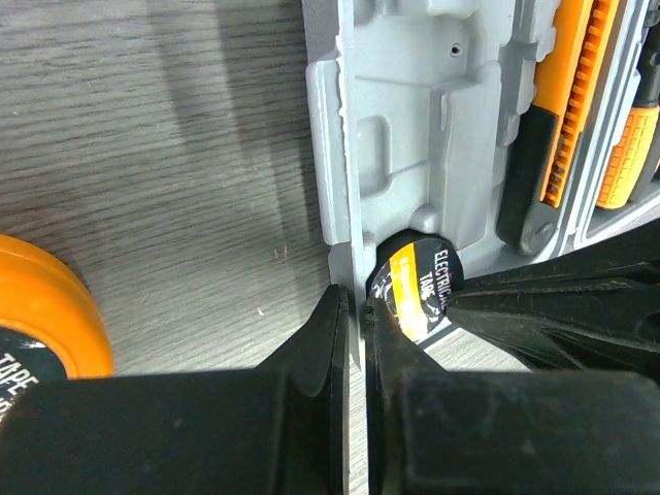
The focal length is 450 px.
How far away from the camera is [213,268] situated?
13.4 centimetres

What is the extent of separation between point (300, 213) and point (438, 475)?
115 mm

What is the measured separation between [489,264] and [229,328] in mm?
117

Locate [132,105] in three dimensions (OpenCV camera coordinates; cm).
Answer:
(-4.4, -3.2, 10.3)

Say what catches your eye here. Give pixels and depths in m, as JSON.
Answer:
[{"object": "open tool kit case", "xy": [416, 134], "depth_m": 0.136}]

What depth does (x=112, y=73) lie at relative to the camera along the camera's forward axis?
0.10 metres

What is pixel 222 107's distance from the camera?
0.11 metres

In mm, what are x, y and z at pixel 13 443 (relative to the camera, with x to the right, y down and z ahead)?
(-22, 14, 33)

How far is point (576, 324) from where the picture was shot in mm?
115

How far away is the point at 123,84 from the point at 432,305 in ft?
0.39

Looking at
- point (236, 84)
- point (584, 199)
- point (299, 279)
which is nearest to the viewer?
point (236, 84)

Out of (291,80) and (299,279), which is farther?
(299,279)

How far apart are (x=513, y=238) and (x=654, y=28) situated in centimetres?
10.7

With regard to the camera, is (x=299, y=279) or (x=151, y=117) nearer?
(x=151, y=117)

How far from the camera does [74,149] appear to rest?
0.10 m

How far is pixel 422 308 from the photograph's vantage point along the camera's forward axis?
16.1cm

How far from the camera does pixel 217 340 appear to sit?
0.15m

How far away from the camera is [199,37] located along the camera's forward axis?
0.10 meters
